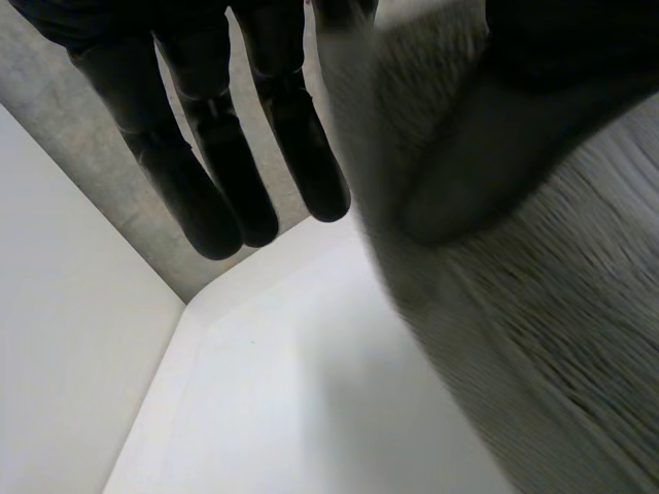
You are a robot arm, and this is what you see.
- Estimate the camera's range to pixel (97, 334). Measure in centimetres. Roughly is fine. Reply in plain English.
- The camera sees pixel (97, 334) at a depth of 40 centimetres.
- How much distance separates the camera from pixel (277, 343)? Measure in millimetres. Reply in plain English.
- Seen from the camera, pixel (277, 343) lies at a depth of 313 millimetres.
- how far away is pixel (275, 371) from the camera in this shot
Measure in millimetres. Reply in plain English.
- The z-distance from the camera to pixel (275, 371) is 282 millimetres.
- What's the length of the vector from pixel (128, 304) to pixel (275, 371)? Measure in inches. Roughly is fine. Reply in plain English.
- The real-world distance between pixel (128, 304) and pixel (275, 371) is approximately 11 inches.
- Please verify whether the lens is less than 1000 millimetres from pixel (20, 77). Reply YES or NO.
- YES.
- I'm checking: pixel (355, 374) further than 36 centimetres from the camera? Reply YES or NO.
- NO.
